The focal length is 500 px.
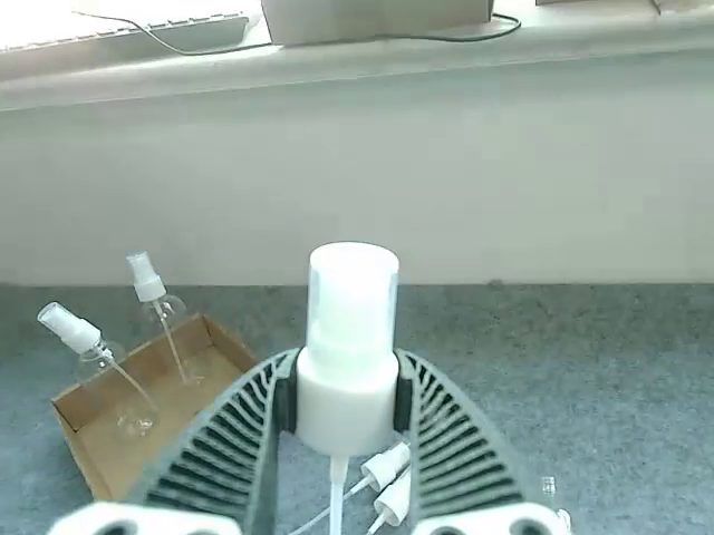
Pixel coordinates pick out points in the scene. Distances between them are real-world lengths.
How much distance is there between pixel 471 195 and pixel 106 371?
360mm

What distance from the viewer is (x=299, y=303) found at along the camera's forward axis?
570 mm

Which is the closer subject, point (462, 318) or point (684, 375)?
point (684, 375)

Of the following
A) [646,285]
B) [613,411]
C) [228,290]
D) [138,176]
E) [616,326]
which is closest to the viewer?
[613,411]

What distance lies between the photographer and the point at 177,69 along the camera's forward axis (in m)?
0.438

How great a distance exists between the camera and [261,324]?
21.62 inches

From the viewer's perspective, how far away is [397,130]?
47.1 cm

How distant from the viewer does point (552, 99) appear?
0.432 meters

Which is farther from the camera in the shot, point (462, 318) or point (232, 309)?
point (232, 309)

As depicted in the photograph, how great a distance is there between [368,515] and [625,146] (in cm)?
37.4

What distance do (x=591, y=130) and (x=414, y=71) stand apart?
0.545 feet

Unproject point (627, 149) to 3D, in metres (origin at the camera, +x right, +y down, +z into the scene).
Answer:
(0.228, -0.105, 0.447)

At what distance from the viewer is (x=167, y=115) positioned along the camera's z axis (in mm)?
501

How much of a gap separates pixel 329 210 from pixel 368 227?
0.151 feet

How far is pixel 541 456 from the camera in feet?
1.253

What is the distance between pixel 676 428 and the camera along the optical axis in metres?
0.385

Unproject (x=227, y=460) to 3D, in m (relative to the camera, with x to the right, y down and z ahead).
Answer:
(-0.025, 0.034, 0.089)

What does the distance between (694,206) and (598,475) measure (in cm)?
26.8

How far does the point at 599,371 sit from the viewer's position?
437mm

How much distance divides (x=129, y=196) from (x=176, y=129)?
114 millimetres

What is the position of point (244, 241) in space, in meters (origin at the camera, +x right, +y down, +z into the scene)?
(-0.144, -0.031, 0.579)

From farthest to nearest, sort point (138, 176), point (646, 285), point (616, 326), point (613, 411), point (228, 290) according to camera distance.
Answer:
point (228, 290) → point (138, 176) → point (646, 285) → point (616, 326) → point (613, 411)
